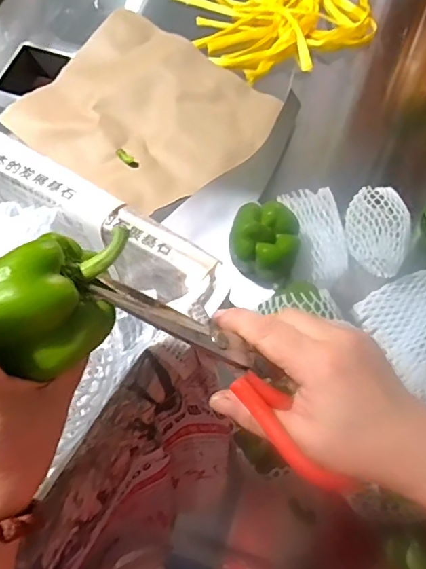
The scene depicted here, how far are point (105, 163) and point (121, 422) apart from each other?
0.47 meters

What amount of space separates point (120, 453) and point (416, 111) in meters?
1.17

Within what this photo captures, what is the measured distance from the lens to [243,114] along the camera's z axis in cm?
73.1

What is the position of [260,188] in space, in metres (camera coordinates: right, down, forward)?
(0.065, -0.130, 0.657)

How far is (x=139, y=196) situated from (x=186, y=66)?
0.802ft

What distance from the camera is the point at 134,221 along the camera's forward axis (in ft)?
1.27

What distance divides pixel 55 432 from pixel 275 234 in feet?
1.28

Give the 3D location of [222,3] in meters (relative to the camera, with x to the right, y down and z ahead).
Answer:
(0.017, -0.489, 0.845)

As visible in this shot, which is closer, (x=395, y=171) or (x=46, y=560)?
(x=46, y=560)

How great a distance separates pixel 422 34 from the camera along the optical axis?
1093 mm

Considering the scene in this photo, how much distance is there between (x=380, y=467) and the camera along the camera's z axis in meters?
0.27

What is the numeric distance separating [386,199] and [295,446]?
0.43 meters

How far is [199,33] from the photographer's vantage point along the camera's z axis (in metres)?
0.81

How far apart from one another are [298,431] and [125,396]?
11.6 cm

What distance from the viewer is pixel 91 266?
240 mm

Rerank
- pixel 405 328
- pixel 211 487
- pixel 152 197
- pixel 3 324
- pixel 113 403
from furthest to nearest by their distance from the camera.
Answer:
pixel 152 197 > pixel 405 328 > pixel 211 487 > pixel 113 403 > pixel 3 324

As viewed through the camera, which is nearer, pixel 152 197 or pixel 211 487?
pixel 211 487

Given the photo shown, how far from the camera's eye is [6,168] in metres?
0.40

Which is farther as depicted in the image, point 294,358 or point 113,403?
point 113,403

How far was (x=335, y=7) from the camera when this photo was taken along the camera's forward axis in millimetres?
837

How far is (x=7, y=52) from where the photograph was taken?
31.06 inches

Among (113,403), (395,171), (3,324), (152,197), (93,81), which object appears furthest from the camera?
(395,171)

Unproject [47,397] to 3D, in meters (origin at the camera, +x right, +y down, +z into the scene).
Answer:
(-0.083, 0.057, 0.246)
